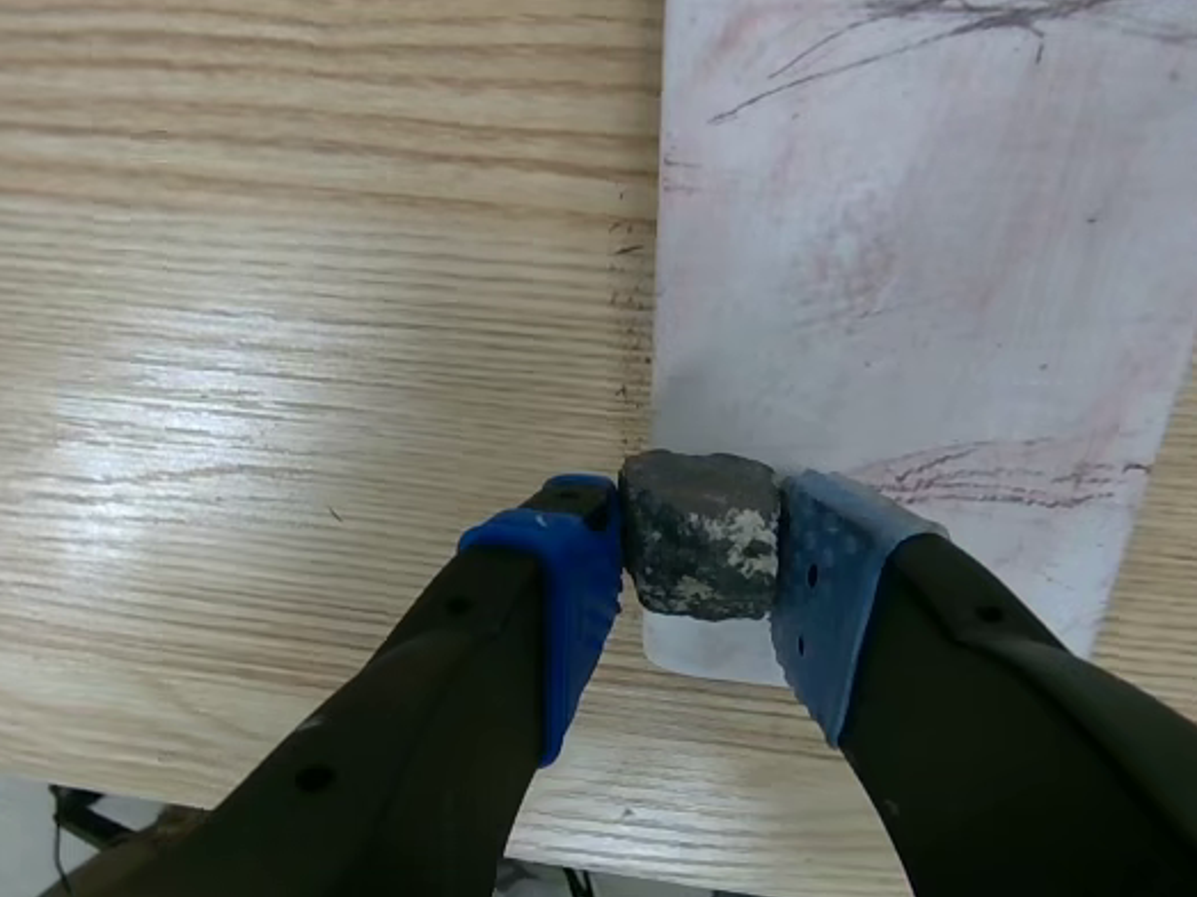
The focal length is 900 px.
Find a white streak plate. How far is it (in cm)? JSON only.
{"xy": [950, 220], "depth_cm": 10.0}
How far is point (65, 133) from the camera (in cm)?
12.1
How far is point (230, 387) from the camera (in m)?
0.14
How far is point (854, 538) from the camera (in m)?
0.11
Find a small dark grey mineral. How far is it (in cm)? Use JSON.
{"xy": [703, 536], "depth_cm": 12.6}
